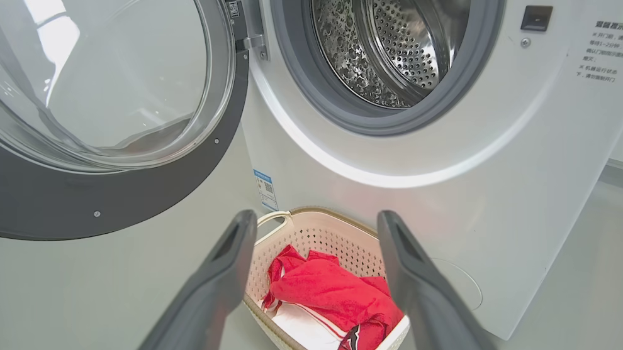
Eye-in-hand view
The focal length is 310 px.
Distance, the clothes at (336, 295) to the perforated steel drum at (399, 34) in centimetres? Return JSON. Answer: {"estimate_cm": 38.1}
I want to know how far the point at (479, 226) is from the point at (388, 49). (Unit: centimetres) Return JSON. Answer: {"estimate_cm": 27.3}
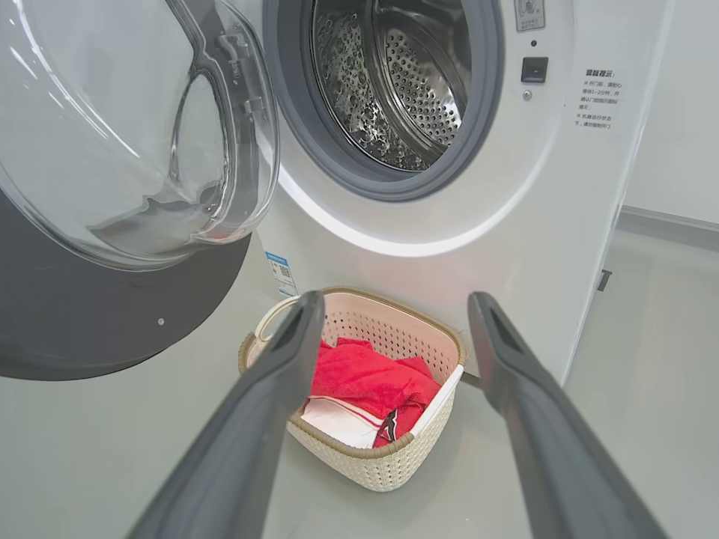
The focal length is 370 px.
Distance, the blue label at (281, 273) to the basket at (383, 467) in centimetres? Return JSON. Answer: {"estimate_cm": 46.1}
I want to know how far the point at (389, 380) is from the point at (646, 238). (Unit: centimetres) Return JSON. Answer: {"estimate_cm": 84.1}
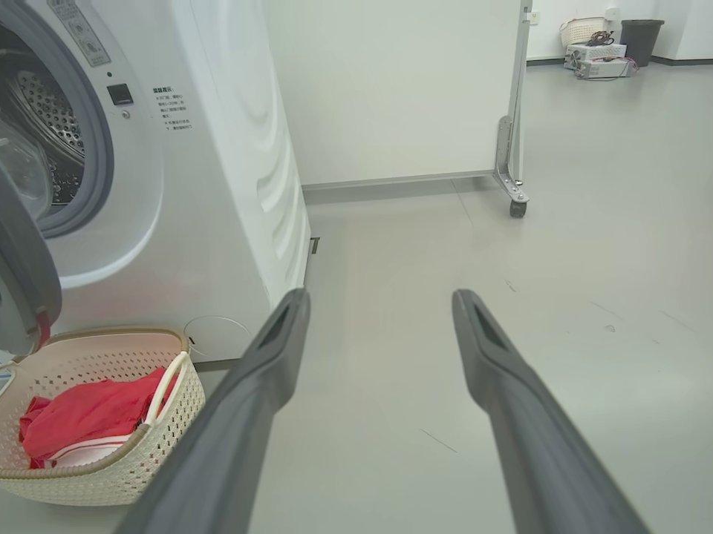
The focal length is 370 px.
Distance, the basket at (144, 459) to the wheeled panel stand at (512, 149) in centimetres? Return JSON. Answer: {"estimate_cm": 110.7}
I want to know how far the point at (181, 100) is from the point at (110, 94). (Unit: centimetres) Return JSON. Answer: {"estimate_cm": 9.0}
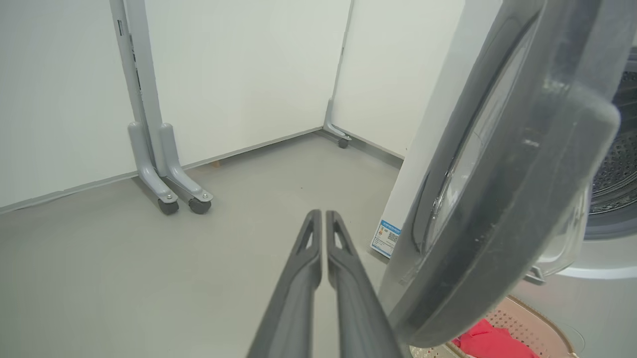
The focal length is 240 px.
Distance, the point at (54, 117) to the point at (69, 327) in centimetres? Return JSON. Answer: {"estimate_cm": 48.5}
I want to know how far the point at (403, 28) is from the point at (322, 42). (Unit: centimetres) Return JSON. Answer: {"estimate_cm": 33.7}
